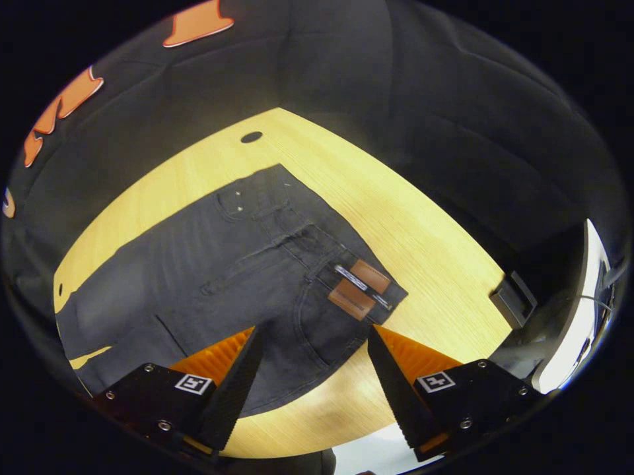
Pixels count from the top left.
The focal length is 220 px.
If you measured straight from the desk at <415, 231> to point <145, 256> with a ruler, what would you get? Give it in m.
Somewhere around 0.421 metres.
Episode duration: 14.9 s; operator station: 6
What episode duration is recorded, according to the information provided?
The recorded episode duration is 14.9 s.
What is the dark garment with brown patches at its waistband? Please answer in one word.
Jeans
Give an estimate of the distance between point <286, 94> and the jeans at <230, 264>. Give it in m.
About 0.615 metres apart.
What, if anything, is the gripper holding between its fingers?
Nothing
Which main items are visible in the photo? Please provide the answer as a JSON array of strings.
["dark jeans", "light wooden table", "gripper fingers", "black fabric backdrop", "orange shapes on the backdrop"]
